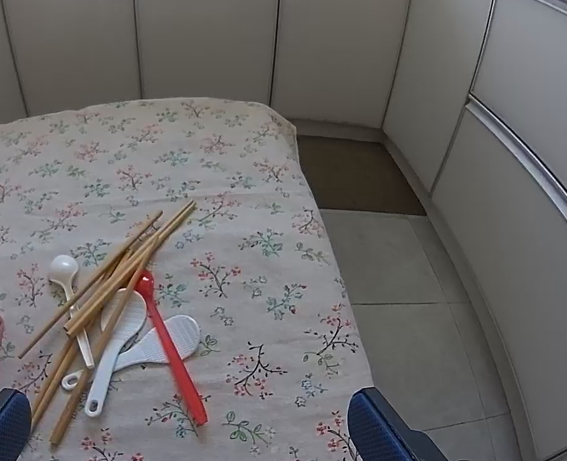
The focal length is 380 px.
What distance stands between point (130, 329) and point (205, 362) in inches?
3.06

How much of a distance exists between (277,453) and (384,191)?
0.980 m

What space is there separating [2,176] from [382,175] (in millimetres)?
1065

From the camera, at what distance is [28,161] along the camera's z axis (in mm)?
502

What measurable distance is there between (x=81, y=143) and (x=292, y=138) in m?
0.380

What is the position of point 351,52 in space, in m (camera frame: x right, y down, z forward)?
(0.235, -0.549, 1.084)

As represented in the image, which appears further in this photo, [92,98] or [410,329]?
[92,98]

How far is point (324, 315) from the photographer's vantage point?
1.243ft

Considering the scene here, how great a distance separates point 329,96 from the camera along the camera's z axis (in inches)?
46.66

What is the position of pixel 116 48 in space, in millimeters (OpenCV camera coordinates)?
(-448, -551, 946)

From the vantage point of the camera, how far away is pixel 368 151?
4.320 ft

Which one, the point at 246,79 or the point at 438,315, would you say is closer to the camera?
the point at 438,315

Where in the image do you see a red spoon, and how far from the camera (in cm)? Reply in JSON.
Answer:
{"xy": [173, 348], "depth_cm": 31.8}

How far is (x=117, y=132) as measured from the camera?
580 millimetres

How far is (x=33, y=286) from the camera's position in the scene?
13.30 inches

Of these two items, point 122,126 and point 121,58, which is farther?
point 121,58

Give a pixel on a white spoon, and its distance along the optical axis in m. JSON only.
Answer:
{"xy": [64, 271], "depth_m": 0.347}

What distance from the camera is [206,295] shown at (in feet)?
1.227

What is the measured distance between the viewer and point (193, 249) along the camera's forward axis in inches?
16.22
